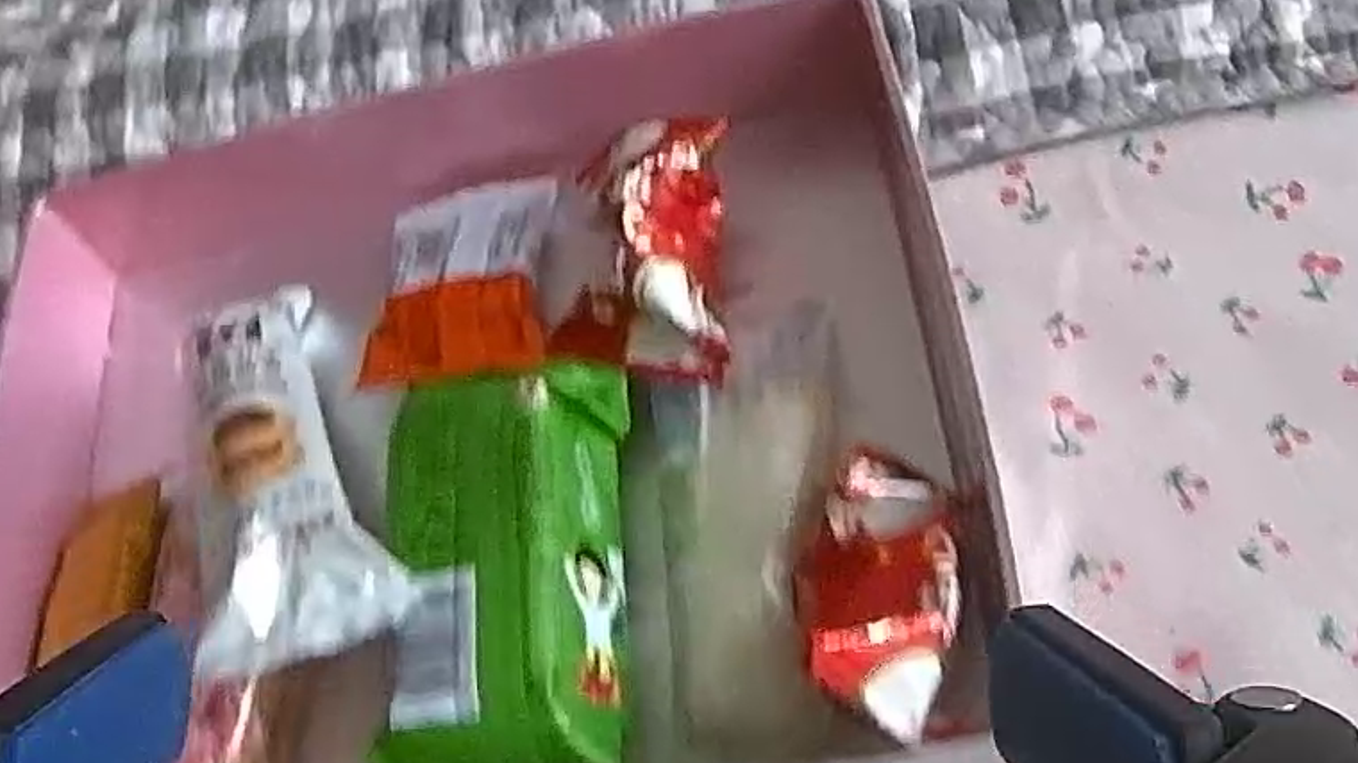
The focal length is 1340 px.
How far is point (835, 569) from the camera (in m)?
0.265
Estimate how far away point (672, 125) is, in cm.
33.9
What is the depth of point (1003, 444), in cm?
32.3
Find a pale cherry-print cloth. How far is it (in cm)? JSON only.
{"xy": [1339, 402], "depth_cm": 29.8}
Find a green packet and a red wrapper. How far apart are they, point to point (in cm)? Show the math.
Green packet: pixel (504, 467), depth ~ 28.6 cm
Red wrapper: pixel (881, 554), depth ~ 26.1 cm
Offset across the image ~ 7.8 cm
Depth offset = 28.6 - 26.1 = 2.5 cm
Distance = sqrt(offset across the image**2 + depth offset**2) = sqrt(7.8**2 + 2.5**2) = 8.2 cm
